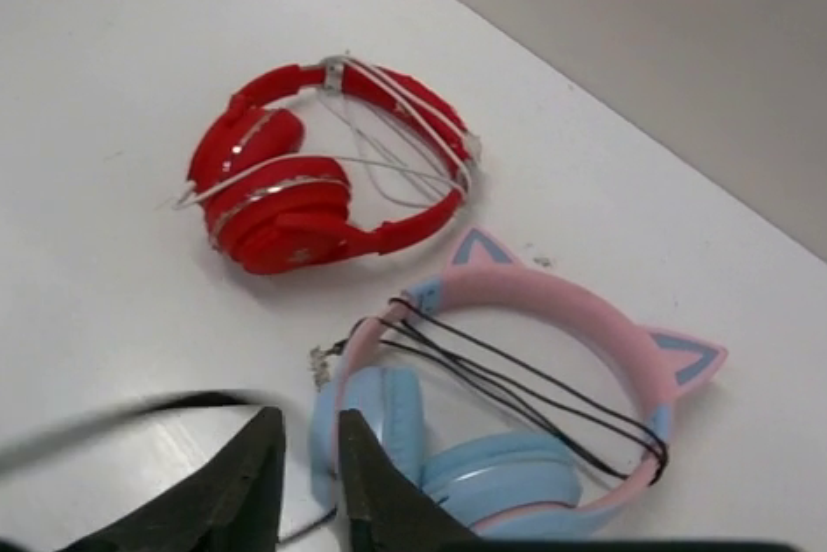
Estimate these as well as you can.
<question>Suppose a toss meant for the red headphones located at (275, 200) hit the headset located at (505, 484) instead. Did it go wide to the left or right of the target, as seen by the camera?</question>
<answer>Right</answer>
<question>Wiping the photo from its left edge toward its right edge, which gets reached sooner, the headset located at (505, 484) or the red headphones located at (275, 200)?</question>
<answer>The red headphones</answer>
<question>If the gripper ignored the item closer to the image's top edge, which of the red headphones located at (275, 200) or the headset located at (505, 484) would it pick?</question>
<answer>The headset</answer>
